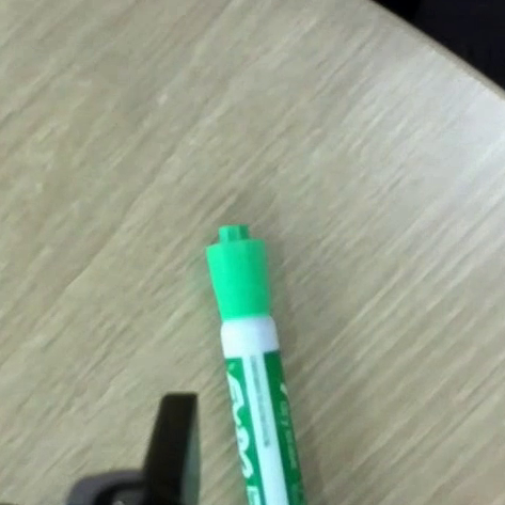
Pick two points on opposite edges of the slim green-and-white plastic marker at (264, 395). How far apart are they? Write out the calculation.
Real size: about 1.6 cm
Endpoints: (231, 401), (286, 392)
Apparent size = sqrt((286 - 231)^2 + (401 - 392)^2) = 56 px
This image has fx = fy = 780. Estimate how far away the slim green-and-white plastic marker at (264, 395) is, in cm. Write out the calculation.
Depth = focal length * real size / apparent size = 780 * 1.6 / 56 = 22.3 cm
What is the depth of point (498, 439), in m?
0.243
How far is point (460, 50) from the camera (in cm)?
96.2
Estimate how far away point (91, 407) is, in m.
0.237
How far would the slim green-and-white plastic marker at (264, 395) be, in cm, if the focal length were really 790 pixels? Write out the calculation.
Depth = focal length * real size / apparent size = 790 * 1.6 / 56 = 22.6 cm
